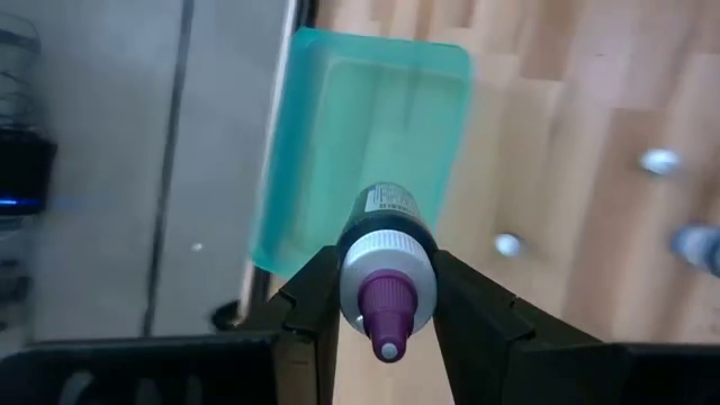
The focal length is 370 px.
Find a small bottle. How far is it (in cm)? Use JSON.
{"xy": [386, 243], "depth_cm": 9.4}
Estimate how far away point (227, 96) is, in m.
1.567
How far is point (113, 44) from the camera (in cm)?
188.0
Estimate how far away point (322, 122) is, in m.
0.434
